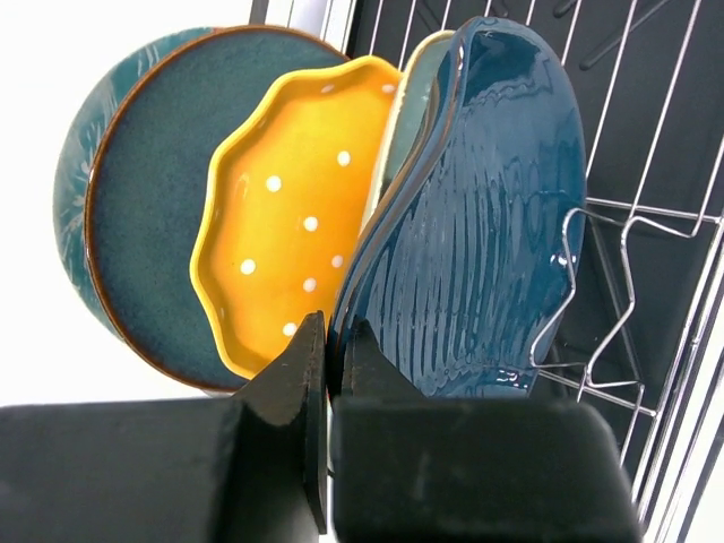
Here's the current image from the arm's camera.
Looking at this photo, what's the depth of the spot at pixel <544, 330>?
A) 18.3 inches B) 39.5 inches C) 8.5 inches
Answer:
C
Which of the spot at pixel <699, 231> and the spot at pixel <205, 257> is the camera farther from?
A) the spot at pixel <205, 257> B) the spot at pixel <699, 231>
Answer:
B
Which sits in front relative to the camera, the spot at pixel <653, 34> or the spot at pixel <121, 42>?
A) the spot at pixel <653, 34> B) the spot at pixel <121, 42>
Answer:
A
